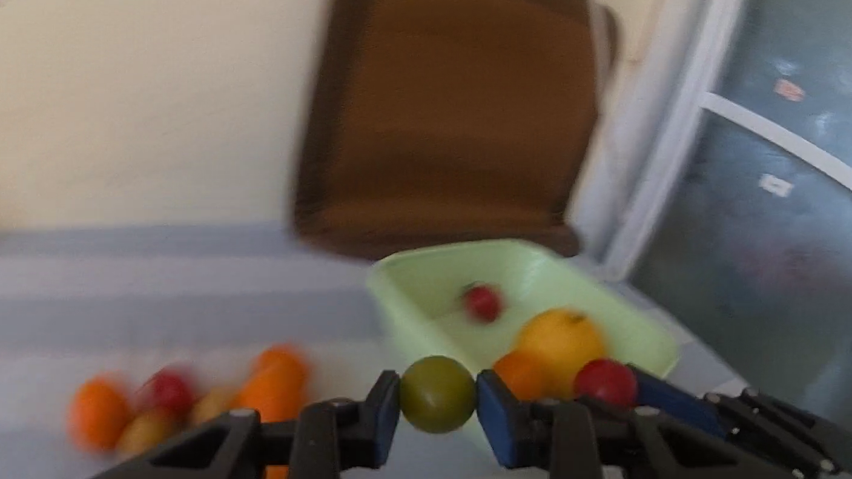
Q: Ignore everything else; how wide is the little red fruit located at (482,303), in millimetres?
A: 30 millimetres.
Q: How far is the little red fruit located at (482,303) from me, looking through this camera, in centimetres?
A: 33.0 centimetres.
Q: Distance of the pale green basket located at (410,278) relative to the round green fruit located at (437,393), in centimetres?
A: 17.0 centimetres.
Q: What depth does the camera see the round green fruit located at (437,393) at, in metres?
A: 0.141 metres.
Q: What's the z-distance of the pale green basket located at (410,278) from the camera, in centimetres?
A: 30.6 centimetres.
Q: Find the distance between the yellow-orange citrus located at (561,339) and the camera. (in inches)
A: 10.4 inches.
